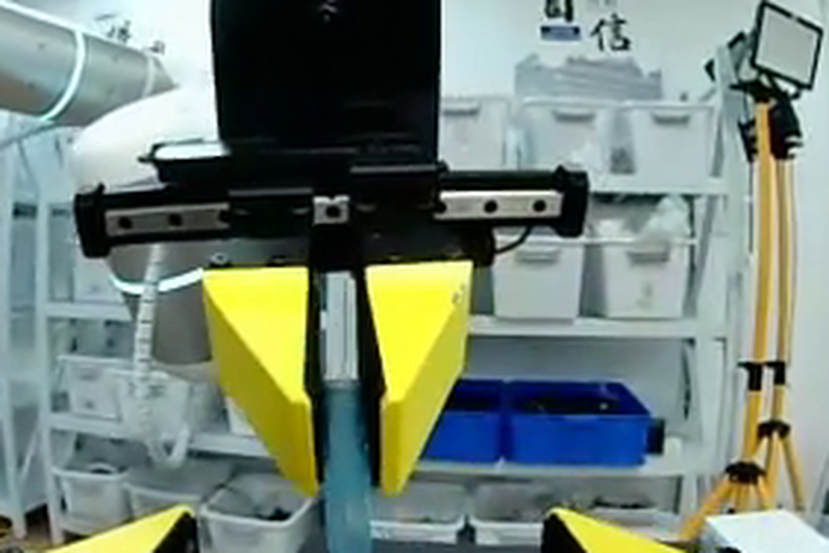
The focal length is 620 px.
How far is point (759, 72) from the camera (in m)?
1.36
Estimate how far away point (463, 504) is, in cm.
199.2
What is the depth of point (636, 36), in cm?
216.9
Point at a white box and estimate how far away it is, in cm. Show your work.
Position in the image: (533, 277)
Endpoints: (492, 277), (580, 277)
Apparent size = 580 - 492 = 88 px
Physical size ~ 24.8 cm
Depth = focal length * physical size / apparent size = 620 * 24.8 / 88 = 174.7 cm
